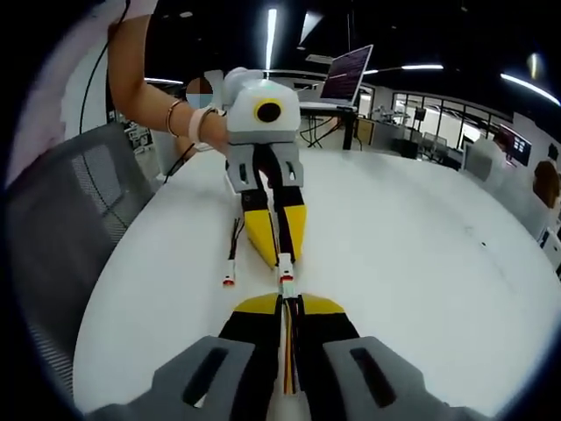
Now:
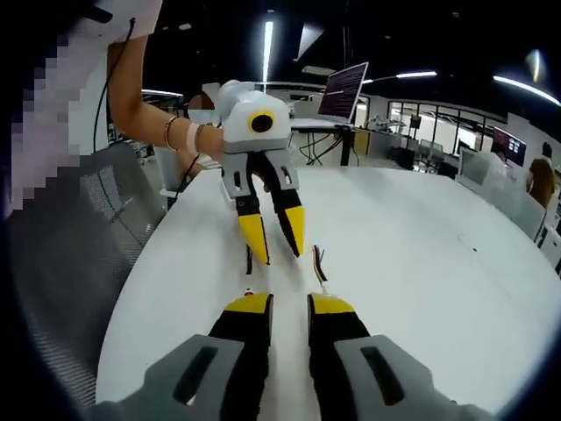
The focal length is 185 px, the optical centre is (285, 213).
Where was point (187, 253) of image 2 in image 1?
[169, 234]
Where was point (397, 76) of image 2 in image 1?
[402, 68]
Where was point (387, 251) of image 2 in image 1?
[392, 238]
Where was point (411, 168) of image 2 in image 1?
[415, 159]
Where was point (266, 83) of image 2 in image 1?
[269, 71]
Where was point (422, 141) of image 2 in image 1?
[426, 134]
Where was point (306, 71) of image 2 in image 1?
[309, 59]
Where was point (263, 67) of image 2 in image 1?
[266, 54]
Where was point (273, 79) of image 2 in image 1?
[277, 67]
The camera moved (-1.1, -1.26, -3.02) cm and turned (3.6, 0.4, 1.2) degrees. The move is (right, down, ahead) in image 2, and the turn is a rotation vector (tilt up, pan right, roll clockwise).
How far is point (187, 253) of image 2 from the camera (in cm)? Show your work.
Match in image 1: (169, 234)
Lens distortion: too large to triangulate
Depth by eye ≈ 22.8 cm
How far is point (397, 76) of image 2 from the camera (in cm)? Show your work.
Match in image 1: (402, 68)
Lens distortion: too large to triangulate
Depth by eye ≈ 321.5 cm
